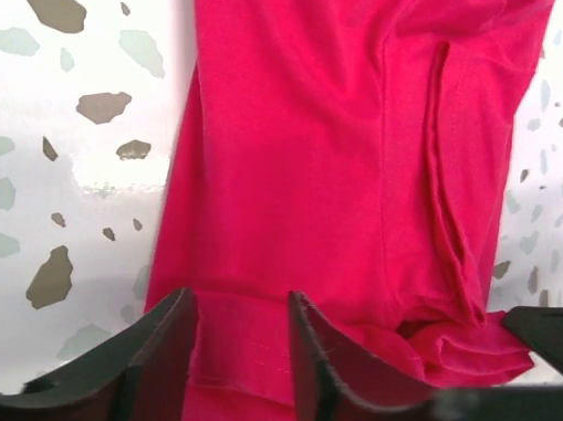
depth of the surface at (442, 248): 23 cm
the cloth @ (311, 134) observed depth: 20 cm
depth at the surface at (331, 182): 21 cm
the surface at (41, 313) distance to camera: 16 cm
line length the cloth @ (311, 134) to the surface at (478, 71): 12 cm
